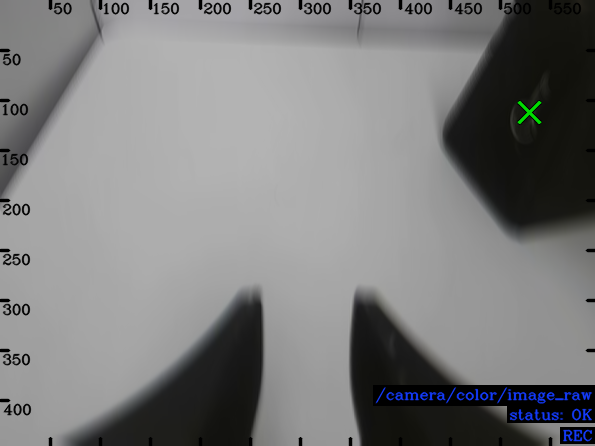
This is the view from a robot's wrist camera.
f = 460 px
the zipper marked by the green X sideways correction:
right: 192 millimetres
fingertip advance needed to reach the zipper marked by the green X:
294 millimetres
